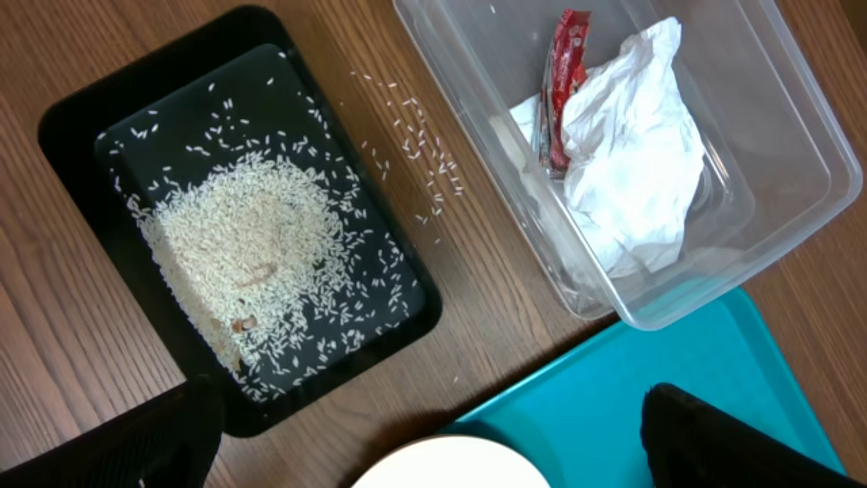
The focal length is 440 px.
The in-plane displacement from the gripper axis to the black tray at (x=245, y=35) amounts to 6 inches to the left and 3 inches up.
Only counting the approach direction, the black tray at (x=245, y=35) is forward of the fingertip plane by 12 inches.
